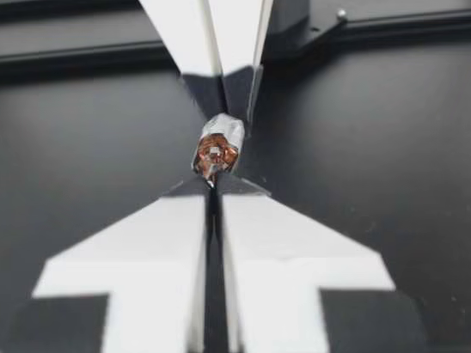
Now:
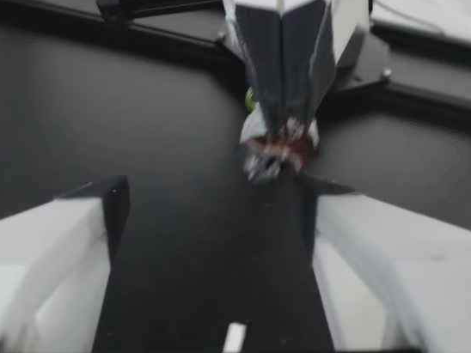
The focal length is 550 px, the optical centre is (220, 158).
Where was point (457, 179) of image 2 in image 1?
[439, 95]
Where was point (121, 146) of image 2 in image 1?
[109, 171]
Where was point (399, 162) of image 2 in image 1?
[378, 97]
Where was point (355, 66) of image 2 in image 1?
[309, 17]
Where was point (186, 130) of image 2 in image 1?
[166, 135]
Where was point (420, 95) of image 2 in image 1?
[381, 24]
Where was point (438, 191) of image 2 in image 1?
[424, 113]
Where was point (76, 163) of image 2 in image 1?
[72, 201]
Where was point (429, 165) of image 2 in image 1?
[408, 90]
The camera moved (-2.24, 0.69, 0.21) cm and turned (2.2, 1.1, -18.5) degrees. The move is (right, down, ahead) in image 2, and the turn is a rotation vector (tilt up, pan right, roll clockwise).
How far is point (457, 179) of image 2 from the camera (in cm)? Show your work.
Same point in image 1: (439, 95)
Lens distortion: small
Corrected for the turn = (439, 95) rotated by (-2.2, -1.1, 18.5) degrees = (432, 187)
Parallax in x = 432 − 457 = -25 px
Pixels from centre = 432 − 220 = 212 px
Depth = (focal length × move right − pixels from centre × move ahead) / parallax = (550 × (-2.24) − 212 × 0.21) / (-25) = (-1232 − 44.52) / (-25) = -1276.52 / (-25) = 51.1 cm
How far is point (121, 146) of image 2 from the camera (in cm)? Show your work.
Same point in image 1: (109, 171)
Lens distortion: small
Corrected for the turn = (109, 171) rotated by (-2.2, -1.1, 18.5) degrees = (96, 154)
Parallax in x = 96 − 121 = -25 px
Pixels from centre = 96 − 220 = -124 px
Depth = (focal length × move right − pixels from centre × move ahead) / parallax = (550 × (-2.24) − (-124) × 0.21) / (-25) = (-1232 − (-26.04)) / (-25) = -1205.96 / (-25) = 48.2 cm
